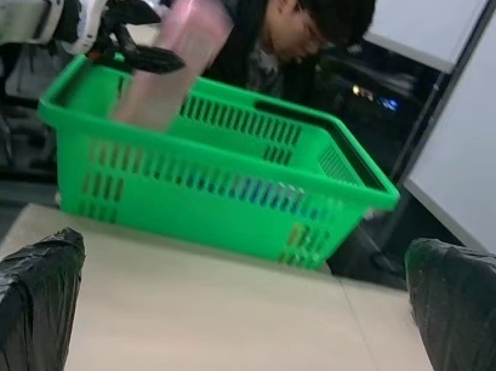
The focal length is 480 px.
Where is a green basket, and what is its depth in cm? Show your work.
Location: (211, 170)
Edges: (53, 125), (393, 207)
Size in the image = sqrt((393 - 53)^2 + (207 - 125)^2) = 350 px
Physical size: about 37.6 cm
Depth = focal length * physical size / size in the image = 480 * 37.6 / 350 = 51.6 cm
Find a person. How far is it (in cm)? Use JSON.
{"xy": [321, 11], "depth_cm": 96.3}
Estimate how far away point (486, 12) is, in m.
1.001
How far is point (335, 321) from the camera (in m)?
0.506
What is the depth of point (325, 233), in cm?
56.1
